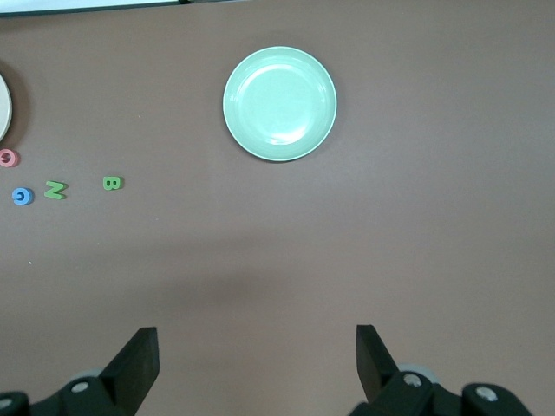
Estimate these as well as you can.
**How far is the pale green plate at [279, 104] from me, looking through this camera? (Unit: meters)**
0.597 metres

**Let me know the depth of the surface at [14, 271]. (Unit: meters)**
0.623 metres

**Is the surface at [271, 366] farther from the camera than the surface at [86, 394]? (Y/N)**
Y

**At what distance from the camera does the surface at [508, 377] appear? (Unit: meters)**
0.623 metres

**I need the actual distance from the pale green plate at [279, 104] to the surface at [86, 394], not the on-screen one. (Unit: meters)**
0.557 metres

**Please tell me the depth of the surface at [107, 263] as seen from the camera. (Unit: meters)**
0.620 metres

